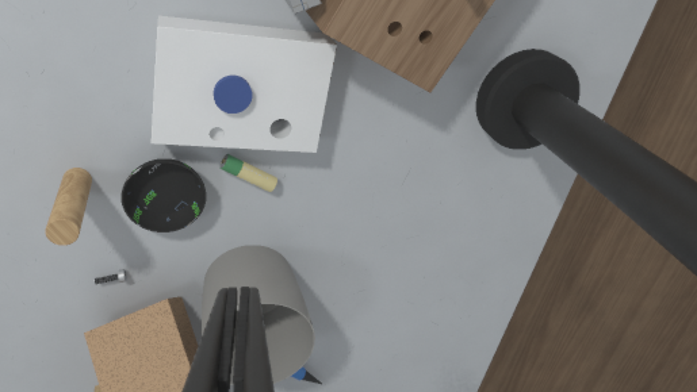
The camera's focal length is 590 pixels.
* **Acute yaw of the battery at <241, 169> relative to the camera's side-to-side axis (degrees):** 36 degrees
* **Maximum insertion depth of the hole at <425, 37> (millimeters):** 16mm
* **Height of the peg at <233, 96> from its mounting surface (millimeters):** 6mm
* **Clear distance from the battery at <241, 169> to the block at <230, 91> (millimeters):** 18mm
